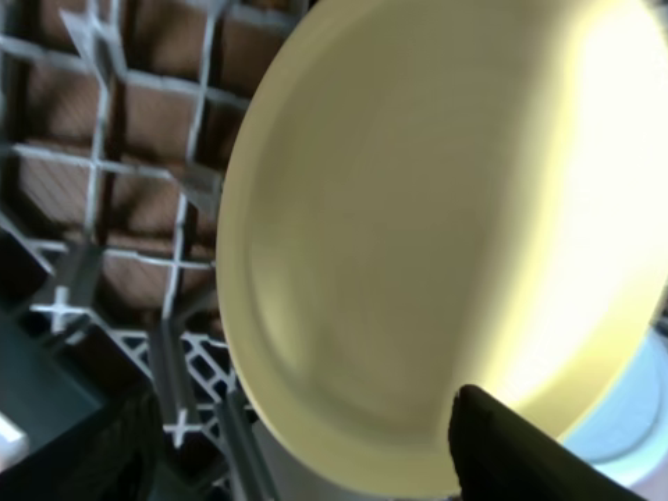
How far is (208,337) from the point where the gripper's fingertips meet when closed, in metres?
0.132

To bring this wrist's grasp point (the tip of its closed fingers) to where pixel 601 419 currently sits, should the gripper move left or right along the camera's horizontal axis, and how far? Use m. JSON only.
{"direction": "right", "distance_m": 0.122}

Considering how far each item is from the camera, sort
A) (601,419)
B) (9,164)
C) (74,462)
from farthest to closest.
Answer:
(601,419) → (9,164) → (74,462)

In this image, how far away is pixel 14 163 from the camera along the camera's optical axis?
0.178 m

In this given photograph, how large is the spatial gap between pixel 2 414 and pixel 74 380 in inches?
2.09

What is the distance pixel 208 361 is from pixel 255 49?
15.0 centimetres

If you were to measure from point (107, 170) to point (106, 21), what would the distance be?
61 mm

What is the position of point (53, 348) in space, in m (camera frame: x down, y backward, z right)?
(0.043, -0.188, -0.123)

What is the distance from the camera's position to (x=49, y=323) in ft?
0.613

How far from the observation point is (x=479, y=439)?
0.081 metres

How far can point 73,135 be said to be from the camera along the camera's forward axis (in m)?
0.186

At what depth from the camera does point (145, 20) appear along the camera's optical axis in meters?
0.186

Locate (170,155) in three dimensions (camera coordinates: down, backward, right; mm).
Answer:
(-44, -204, -76)

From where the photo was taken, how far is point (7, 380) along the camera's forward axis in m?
0.157

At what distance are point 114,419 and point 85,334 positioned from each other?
14.5cm

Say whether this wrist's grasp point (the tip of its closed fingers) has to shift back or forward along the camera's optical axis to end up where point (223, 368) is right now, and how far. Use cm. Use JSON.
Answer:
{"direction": "forward", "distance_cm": 13.0}

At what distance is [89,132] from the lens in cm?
18.9

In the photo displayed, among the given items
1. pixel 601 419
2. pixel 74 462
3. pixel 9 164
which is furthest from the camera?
pixel 601 419

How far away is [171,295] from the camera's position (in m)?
0.211

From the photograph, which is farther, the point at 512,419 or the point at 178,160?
the point at 178,160

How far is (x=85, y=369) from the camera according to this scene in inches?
8.11

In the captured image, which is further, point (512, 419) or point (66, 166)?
point (66, 166)

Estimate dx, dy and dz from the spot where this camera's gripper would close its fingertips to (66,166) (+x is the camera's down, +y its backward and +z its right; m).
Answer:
(-0.070, -0.091, -0.107)

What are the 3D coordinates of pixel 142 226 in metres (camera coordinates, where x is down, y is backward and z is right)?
(-0.011, -0.207, -0.090)

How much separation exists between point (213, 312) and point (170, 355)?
41 millimetres

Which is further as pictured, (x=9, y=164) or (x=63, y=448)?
(x=9, y=164)

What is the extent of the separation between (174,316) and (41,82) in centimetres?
11.6
